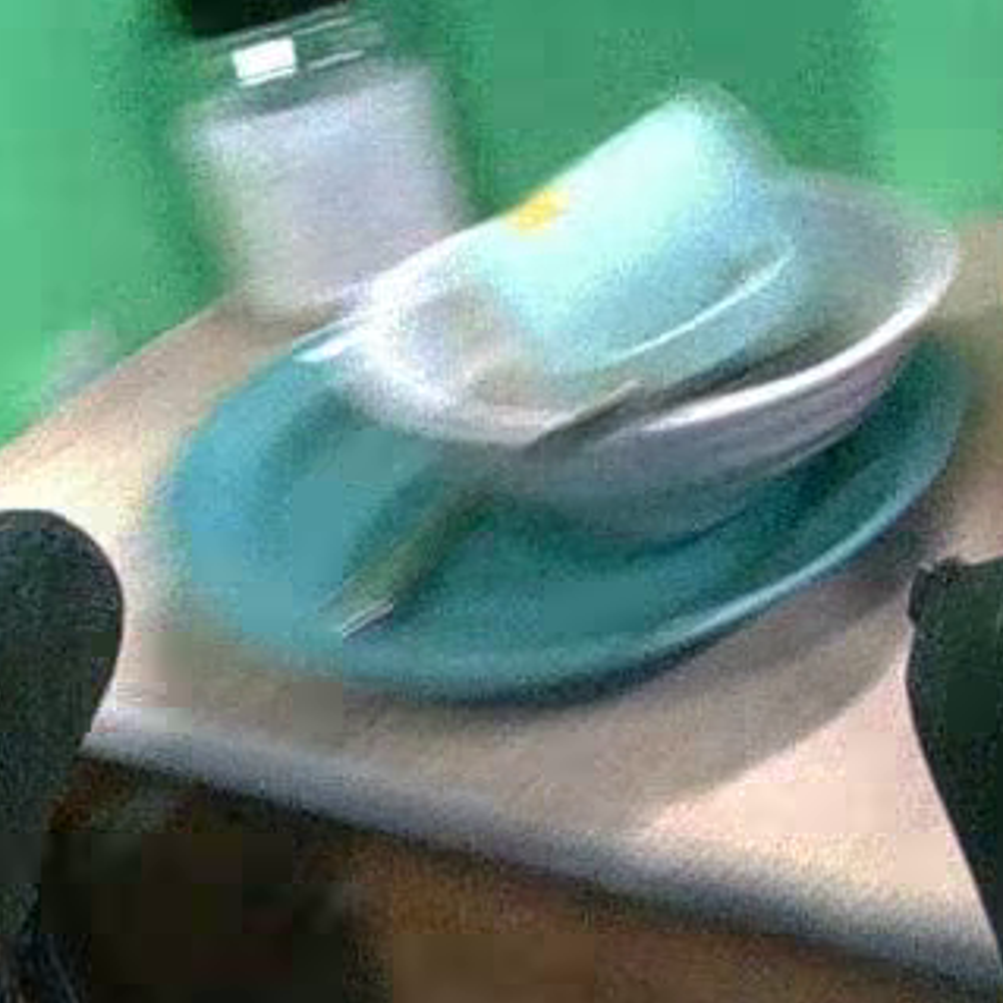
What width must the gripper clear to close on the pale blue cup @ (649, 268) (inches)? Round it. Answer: Roughly 3 inches.
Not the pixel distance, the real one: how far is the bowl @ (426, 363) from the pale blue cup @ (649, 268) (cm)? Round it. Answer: About 7 centimetres apart.
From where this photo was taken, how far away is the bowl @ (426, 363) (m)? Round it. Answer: Maybe 0.34 metres.
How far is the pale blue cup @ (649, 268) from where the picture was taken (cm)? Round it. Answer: The camera is 31 centimetres from the pale blue cup @ (649, 268).
